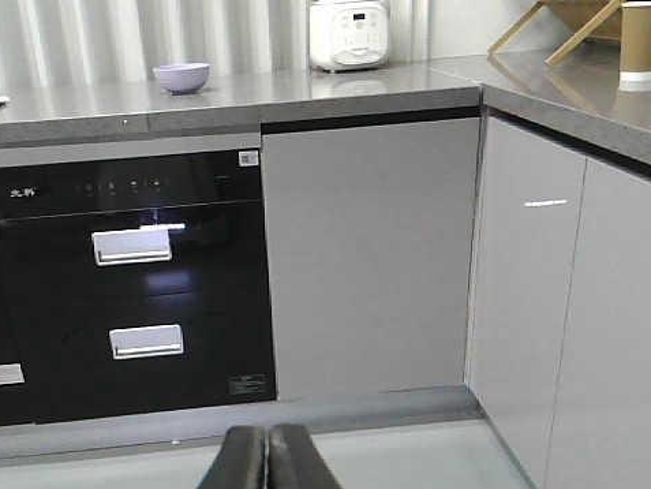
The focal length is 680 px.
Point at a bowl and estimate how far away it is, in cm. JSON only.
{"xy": [183, 77], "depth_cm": 153.1}
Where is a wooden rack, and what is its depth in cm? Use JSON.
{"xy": [587, 28], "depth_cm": 146.6}
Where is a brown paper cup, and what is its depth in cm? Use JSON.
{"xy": [647, 45], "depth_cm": 121.7}
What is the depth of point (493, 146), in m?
1.370
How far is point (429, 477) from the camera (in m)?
1.508
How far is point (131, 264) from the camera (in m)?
1.493
